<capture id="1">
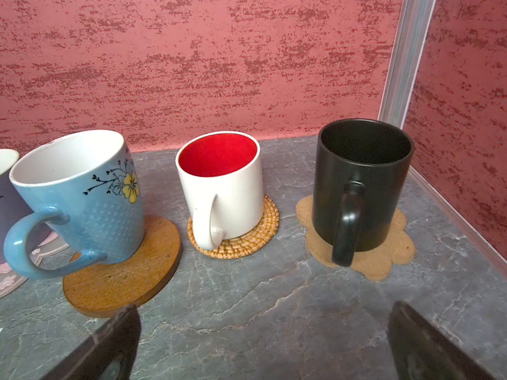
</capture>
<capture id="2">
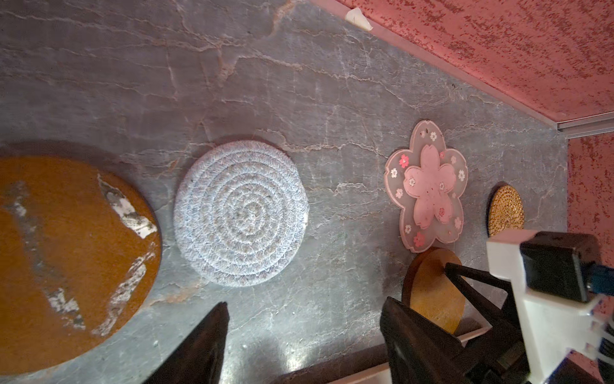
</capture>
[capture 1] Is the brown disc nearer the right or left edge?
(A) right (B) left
(B) left
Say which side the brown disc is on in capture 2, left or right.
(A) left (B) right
(B) right
